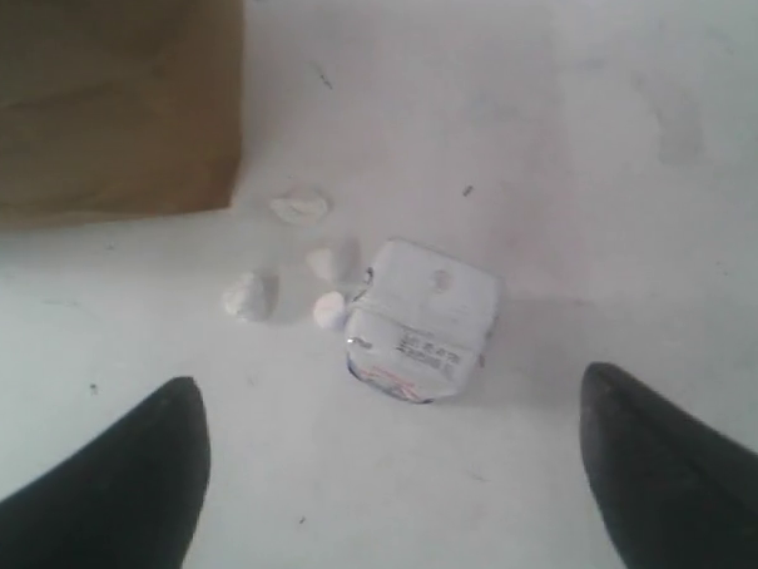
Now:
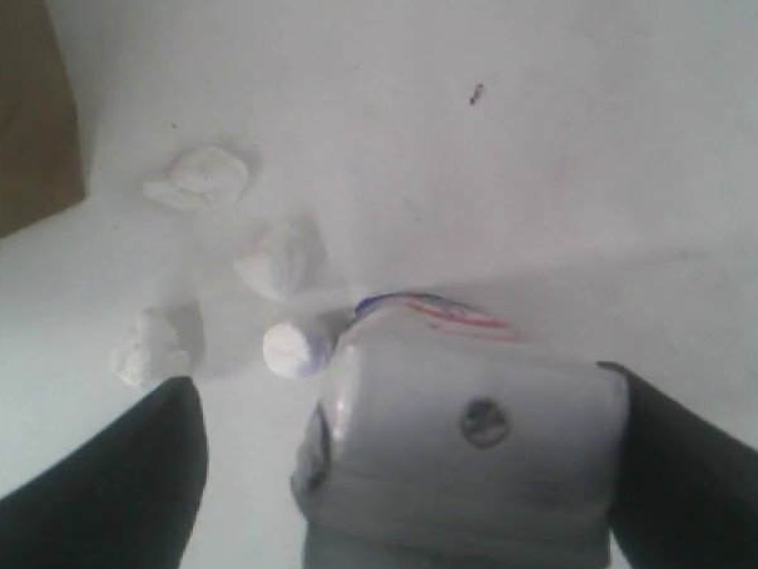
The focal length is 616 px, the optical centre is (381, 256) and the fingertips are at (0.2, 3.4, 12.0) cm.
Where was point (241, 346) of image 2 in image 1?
[300, 307]
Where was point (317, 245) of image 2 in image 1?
[357, 256]
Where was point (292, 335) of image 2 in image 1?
[336, 296]
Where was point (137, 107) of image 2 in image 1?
[272, 161]
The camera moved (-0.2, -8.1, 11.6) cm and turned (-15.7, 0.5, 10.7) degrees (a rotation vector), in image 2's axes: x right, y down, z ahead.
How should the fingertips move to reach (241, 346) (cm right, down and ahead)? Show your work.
In image 1: (300, 307)
Lens distortion: small
Corrected for the turn = (300, 307) rotated by (15.7, -0.5, -10.7) degrees = (289, 153)
Parallax in y = 153 - 346 = -193 px
Pixels from centre = 153 - 256 = -103 px
Depth = (focal length * move down - pixels from centre * move ahead) / parallax = (616 * (-8.1) - (-103) * 11.6) / (-193) = (-4989.6 - (-1194.8)) / (-193) = -3794.8 / (-193) = 19.7 cm
Right of the camera = (x - centre x) * depth / focal length = (241 - 381) * 19.7 / 616 = -4.5 cm
Down from the camera = (y - centre y) * depth / focal length = (346 - 256) * 19.7 / 616 = 2.9 cm
Offset = (right, down, depth) - fingertips = (-4.5, 2.9, 19.7) - (0.2, 3.4, 12.0) = (-4.7, -0.5, 7.7) cm
Between the fingers? no
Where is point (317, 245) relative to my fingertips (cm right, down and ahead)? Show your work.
In image 1: (357, 256)
Lens distortion: small
Corrected for the turn = (357, 256) rotated by (15.7, -0.5, -10.7) degrees = (335, 89)
Parallax in y = 89 - 245 = -156 px
Pixels from centre = 89 - 256 = -167 px
Depth = (focal length * move down - pixels from centre * move ahead) / parallax = (616 * (-8.1) - (-167) * 11.6) / (-156) = (-4989.6 - (-1937.2)) / (-156) = -3052.4 / (-156) = 19.6 cm
Right of the camera = (x - centre x) * depth / focal length = (317 - 381) * 19.6 / 616 = -2.0 cm
Down from the camera = (y - centre y) * depth / focal length = (245 - 256) * 19.6 / 616 = -0.4 cm
Offset = (right, down, depth) - fingertips = (-2.0, -0.4, 19.6) - (0.2, 3.4, 12.0) = (-2.2, -3.8, 7.6) cm
Between the fingers? no
